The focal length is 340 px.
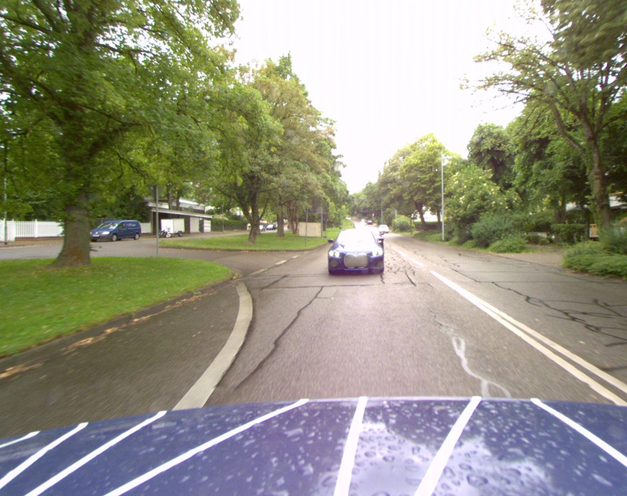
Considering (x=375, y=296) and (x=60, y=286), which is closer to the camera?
(x=375, y=296)

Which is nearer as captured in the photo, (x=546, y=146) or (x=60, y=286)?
(x=60, y=286)

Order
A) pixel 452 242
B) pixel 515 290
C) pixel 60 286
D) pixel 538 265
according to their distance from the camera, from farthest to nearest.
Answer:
1. pixel 452 242
2. pixel 538 265
3. pixel 60 286
4. pixel 515 290

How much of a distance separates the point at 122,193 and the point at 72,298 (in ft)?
27.2

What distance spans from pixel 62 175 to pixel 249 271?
6.28 metres

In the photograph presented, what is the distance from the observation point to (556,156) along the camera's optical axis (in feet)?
55.5

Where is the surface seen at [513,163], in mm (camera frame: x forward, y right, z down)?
(26029, 17199, -7164)

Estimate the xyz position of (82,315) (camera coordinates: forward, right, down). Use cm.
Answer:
(685, -405, 119)

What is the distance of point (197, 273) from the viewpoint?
12.2 metres

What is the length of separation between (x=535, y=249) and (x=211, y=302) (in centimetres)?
1920

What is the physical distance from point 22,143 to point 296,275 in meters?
10.8

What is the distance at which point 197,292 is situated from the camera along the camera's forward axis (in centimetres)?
921

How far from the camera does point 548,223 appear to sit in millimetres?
35084

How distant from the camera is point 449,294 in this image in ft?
24.5

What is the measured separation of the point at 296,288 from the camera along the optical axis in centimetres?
950

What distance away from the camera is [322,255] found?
65.4ft

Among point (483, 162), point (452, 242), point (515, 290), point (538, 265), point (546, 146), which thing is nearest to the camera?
point (515, 290)

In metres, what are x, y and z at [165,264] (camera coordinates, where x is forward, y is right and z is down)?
(13.77, -5.41, 0.60)

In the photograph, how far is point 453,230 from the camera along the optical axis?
2890 centimetres

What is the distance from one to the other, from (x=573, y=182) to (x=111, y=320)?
21.4m

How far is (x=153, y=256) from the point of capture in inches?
712

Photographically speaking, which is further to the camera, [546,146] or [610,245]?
[546,146]

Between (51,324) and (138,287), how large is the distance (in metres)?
3.02
